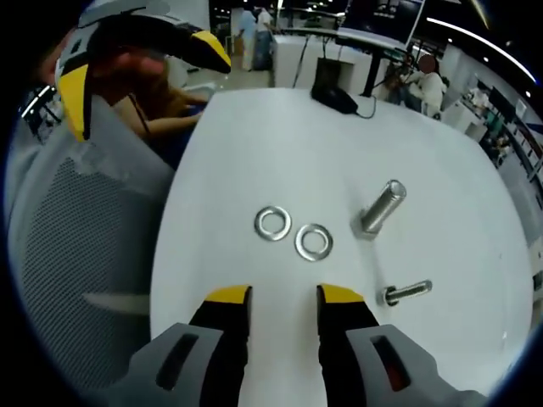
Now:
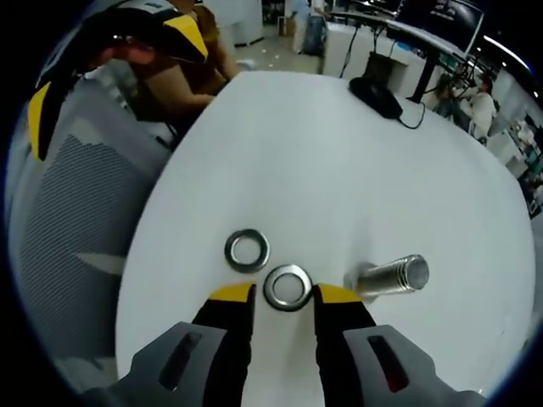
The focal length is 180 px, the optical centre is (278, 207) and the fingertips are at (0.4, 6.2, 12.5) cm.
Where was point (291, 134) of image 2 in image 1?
[276, 137]
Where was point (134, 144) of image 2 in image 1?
[139, 163]
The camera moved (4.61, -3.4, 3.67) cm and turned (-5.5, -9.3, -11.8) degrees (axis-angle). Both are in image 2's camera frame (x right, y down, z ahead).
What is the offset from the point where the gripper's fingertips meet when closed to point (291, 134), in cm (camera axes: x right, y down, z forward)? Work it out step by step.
In image 1: (276, 137)
Lens distortion: small
With the camera's turn undone = (276, 137) rotated by (5.5, 9.3, 11.8) degrees = (323, 119)
Parallax in x = 323 - 291 = 32 px
Pixels from centre = 323 - 278 = 45 px
Depth = (focal length * move right - pixels from centre * move ahead) / parallax = (180 * 4.61 - 45 * 3.67) / 32 = (829.8 - 165.15) / 32 = 664.65 / 32 = 20.8 cm
Right of the camera ~ 1.6 cm
Down from the camera ~ -8.9 cm
From the fingertips = (right, down, depth) - fingertips = (1.6, -8.9, 20.8) - (0.4, 6.2, 12.5) = (1.2, -15.1, 8.3) cm
Would the fingertips close on that exact spot? no
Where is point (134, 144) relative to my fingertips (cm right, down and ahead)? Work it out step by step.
In image 1: (139, 163)
Lens distortion: too large to triangulate
Estimated depth ~ 15.9 cm
Right of the camera ~ -17.7 cm
Down from the camera ~ -7.7 cm
From the fingertips = (right, down, depth) - fingertips = (-17.7, -7.7, 15.9) - (0.4, 6.2, 12.5) = (-18.1, -13.9, 3.4) cm
Would the fingertips close on that exact spot? no
